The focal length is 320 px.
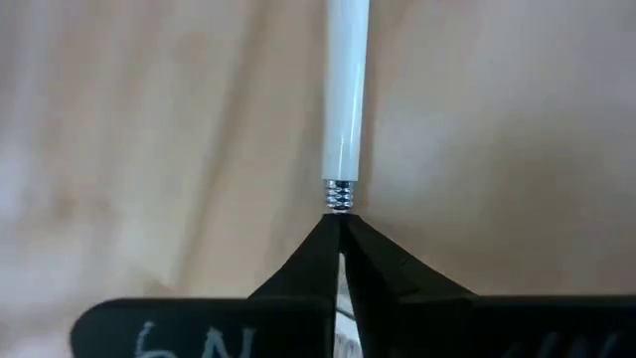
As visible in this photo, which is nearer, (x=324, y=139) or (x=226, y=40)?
(x=324, y=139)

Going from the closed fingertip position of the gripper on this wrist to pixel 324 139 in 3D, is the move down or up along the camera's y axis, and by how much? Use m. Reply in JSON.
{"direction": "up", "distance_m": 0.033}

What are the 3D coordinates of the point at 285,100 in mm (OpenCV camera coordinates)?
(-13, -32, 133)

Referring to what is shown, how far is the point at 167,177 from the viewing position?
0.157 metres

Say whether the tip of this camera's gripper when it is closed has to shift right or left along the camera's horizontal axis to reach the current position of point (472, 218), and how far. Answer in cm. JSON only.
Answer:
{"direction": "right", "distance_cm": 4.1}

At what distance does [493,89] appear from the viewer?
0.104m

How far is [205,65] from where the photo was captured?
0.149 metres

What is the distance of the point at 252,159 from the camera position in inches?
5.46

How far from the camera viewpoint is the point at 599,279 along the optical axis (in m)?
0.093

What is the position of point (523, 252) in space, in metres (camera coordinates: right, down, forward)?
(0.065, 0.023, 0.101)

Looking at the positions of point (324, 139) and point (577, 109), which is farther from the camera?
point (324, 139)

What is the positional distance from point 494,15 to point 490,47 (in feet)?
0.034

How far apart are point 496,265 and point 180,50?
0.528 ft

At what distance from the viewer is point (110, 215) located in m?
0.172

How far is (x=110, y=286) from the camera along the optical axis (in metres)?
0.171

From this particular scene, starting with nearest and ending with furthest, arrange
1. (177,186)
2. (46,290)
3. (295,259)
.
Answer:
(295,259), (177,186), (46,290)

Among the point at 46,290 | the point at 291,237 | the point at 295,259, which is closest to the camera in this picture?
the point at 295,259

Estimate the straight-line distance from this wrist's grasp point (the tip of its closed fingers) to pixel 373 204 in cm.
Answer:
1.7

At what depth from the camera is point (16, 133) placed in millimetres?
206

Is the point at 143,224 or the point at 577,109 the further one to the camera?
the point at 143,224

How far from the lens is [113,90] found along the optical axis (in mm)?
173

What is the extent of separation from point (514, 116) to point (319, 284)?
0.274ft

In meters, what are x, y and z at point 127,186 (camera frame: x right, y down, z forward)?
(-0.098, 0.004, 0.168)

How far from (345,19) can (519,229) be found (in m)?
0.093

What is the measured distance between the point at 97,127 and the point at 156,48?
0.057 m

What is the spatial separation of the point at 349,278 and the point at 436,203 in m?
0.040

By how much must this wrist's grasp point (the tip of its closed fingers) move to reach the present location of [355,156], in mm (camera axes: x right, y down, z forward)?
(4, -27, 11)
